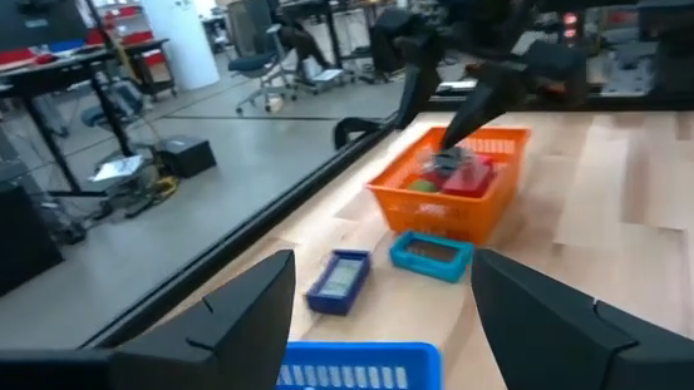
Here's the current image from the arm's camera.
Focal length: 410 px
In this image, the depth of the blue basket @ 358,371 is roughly 21.3 centimeters.
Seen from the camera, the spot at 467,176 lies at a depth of 35.1 centimeters.
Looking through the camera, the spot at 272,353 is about 8.5 centimeters away.
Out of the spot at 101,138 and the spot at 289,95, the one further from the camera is the spot at 289,95.
